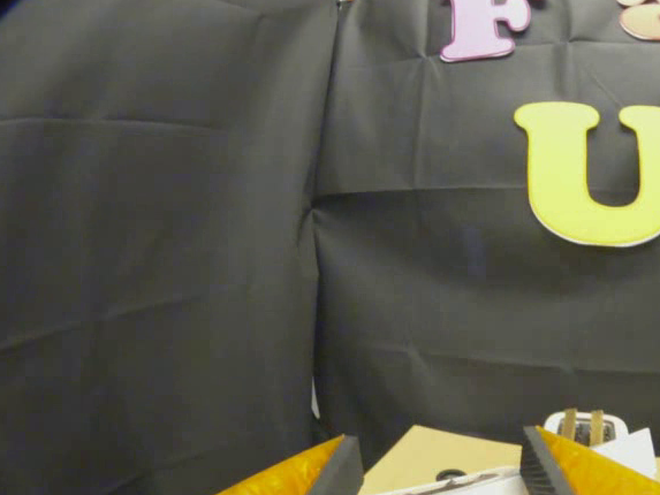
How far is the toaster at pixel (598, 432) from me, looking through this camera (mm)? Approx. 343 mm
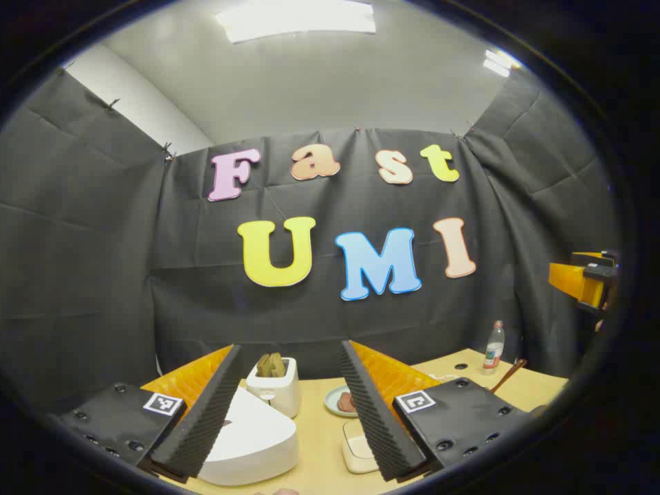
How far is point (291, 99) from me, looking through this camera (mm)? Approx. 2114 mm
